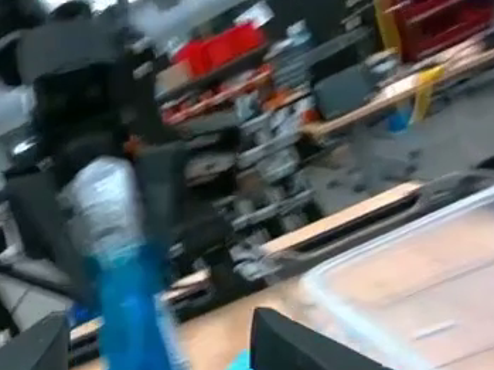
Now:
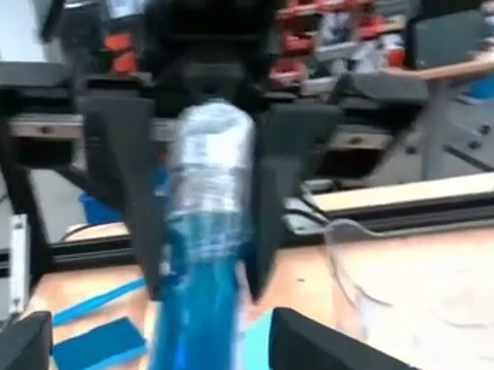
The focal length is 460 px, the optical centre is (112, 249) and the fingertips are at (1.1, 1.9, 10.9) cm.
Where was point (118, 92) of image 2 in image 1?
[28, 176]
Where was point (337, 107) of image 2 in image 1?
[182, 144]
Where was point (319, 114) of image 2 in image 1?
[169, 150]
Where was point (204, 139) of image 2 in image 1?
[95, 185]
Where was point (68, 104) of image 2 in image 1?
out of view
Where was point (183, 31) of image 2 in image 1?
[60, 123]
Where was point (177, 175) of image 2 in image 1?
[82, 215]
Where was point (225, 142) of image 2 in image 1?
[112, 182]
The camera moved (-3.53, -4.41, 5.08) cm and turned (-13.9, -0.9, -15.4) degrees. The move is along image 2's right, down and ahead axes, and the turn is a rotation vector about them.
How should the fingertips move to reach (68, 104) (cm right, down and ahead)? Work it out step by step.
Same point in image 1: out of view, so can't triangulate
Depth by eye ≈ 20.1 cm
Right of the camera = (x - centre x) * depth / focal length = (68 - 112) * 20.1 / 460 = -1.9 cm
Down from the camera = (y - centre y) * depth / focal length = (104 - 249) * 20.1 / 460 = -6.3 cm
Offset = (right, down, depth) - fingertips = (-1.9, -6.3, 20.1) - (1.1, 1.9, 10.9) = (-3.0, -8.2, 9.2) cm
Between the fingers? no
